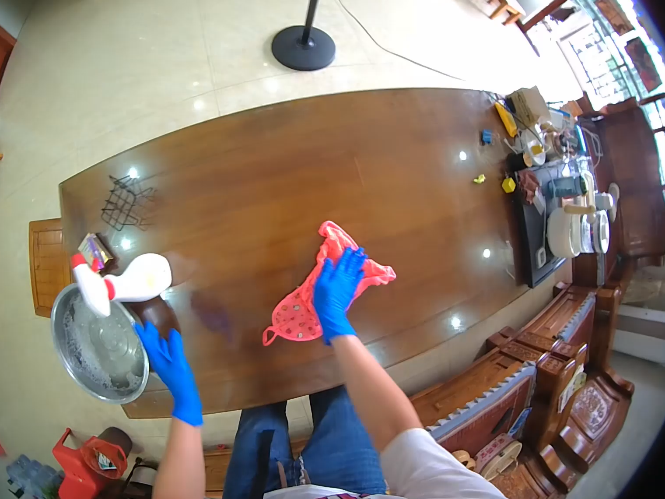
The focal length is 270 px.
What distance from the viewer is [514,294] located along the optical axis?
0.717 m

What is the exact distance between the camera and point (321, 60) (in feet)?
3.577

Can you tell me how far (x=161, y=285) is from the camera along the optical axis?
1.464 feet

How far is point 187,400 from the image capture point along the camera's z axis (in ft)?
1.089

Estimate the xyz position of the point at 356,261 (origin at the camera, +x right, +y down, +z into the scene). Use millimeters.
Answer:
(51, 26, 566)

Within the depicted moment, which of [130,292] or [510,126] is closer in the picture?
[130,292]

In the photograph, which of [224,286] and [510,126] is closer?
[224,286]

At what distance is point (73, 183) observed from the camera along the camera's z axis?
416 millimetres

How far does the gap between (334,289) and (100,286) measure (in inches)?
15.66

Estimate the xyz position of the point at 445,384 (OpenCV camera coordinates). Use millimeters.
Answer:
(581, 660, 1139)

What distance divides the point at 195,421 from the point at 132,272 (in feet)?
0.882

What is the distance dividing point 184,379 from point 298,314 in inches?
10.71

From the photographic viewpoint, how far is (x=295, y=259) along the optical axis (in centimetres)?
57.7

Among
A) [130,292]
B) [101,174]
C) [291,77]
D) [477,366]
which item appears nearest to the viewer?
[130,292]

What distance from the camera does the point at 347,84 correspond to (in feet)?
3.738

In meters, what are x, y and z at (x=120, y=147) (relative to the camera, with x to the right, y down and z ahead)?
(-0.942, -0.463, 0.871)

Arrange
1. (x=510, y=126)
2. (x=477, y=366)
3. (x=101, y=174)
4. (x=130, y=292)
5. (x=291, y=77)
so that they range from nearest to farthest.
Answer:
(x=130, y=292)
(x=101, y=174)
(x=510, y=126)
(x=291, y=77)
(x=477, y=366)

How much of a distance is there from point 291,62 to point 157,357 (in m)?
1.302

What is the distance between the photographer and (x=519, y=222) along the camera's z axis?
2.352 feet

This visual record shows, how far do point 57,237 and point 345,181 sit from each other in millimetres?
980

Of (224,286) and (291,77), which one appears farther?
(291,77)

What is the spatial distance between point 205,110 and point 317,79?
54.7 cm

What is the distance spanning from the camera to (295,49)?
3.414 feet
